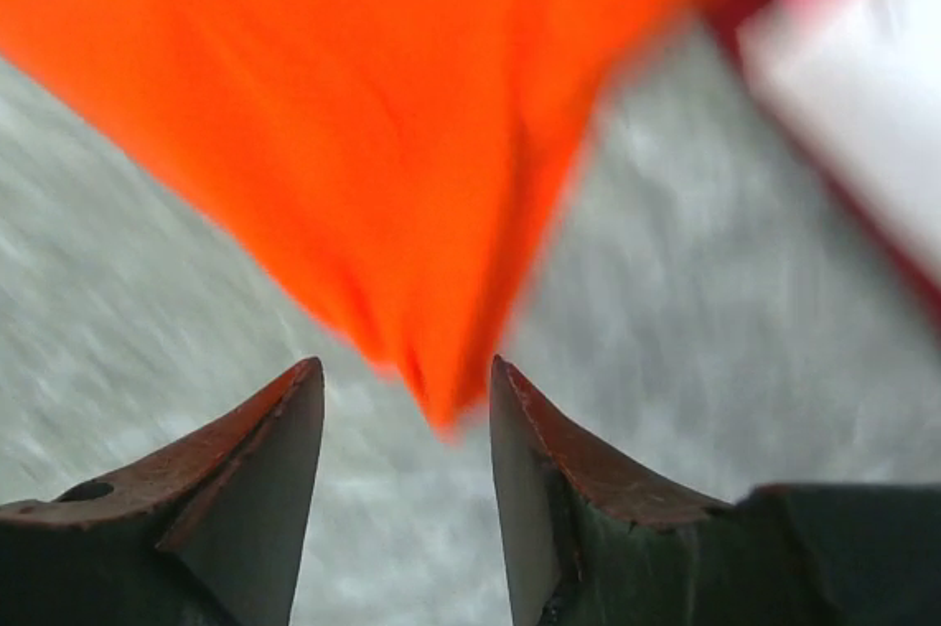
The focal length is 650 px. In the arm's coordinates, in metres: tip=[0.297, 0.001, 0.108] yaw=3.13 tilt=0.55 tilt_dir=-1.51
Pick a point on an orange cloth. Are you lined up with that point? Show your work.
Orange cloth: at (365, 83)
Going straight down, the gripper lands at: (424, 269)
Offset right in the image ≈ -0.019 m
Offset up in the image ≈ 0.063 m
Image right, in the arm's axes = (cos(yaw), sin(yaw)) = (cos(3.13), sin(3.13)) = (-1.000, 0.012)
Image up, in the arm's axes = (-sin(yaw), cos(yaw)) = (-0.012, -1.000)
Move = offset right × image right + offset up × image up = -0.019 × (-1.000, 0.012) + 0.063 × (-0.012, -1.000) = (0.018, -0.063) m
New position = tip + move = (0.297, 0.001) + (0.018, -0.063) = (0.315, -0.062) m
Distance to move = √(0.018² + (-0.063)²) = 0.066 m
Lined up (within 0.02 m)? 0.066 ≥ 0.02, so no
